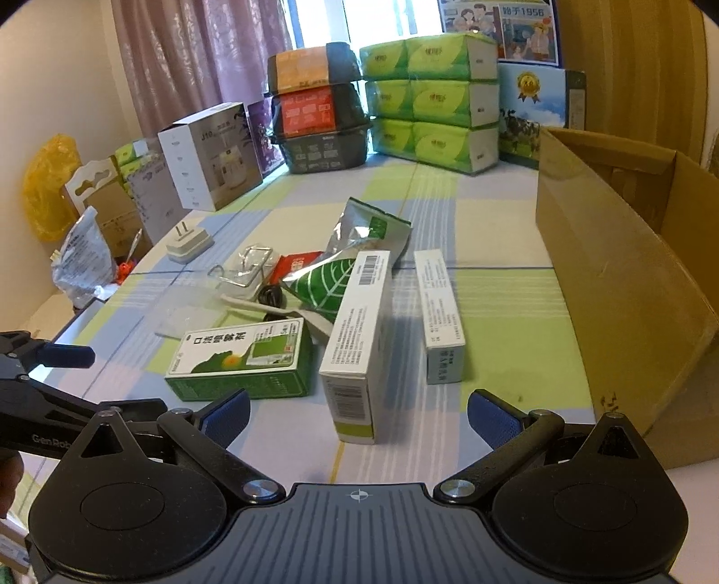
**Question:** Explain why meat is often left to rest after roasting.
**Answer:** Resting lets the juices settle back through the meat so it stays moist when cut.

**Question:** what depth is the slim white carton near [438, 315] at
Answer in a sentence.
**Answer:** The distance from the camera to the slim white carton near [438, 315] comes out to 238 millimetres.

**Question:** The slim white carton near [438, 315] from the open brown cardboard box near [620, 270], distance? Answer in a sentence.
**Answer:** The straight-line distance between the slim white carton near [438, 315] and the open brown cardboard box near [620, 270] is 132 millimetres.

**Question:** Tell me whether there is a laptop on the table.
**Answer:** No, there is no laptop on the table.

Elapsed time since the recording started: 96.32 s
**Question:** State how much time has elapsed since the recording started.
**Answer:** 96.32 s

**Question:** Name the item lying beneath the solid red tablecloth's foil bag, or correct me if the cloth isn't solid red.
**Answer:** The tablecloth is plaid, not solid red.

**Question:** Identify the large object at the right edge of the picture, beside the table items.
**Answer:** An open cardboard box

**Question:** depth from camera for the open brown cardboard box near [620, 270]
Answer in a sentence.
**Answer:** The distance between the lens and the open brown cardboard box near [620, 270] is 156 millimetres.

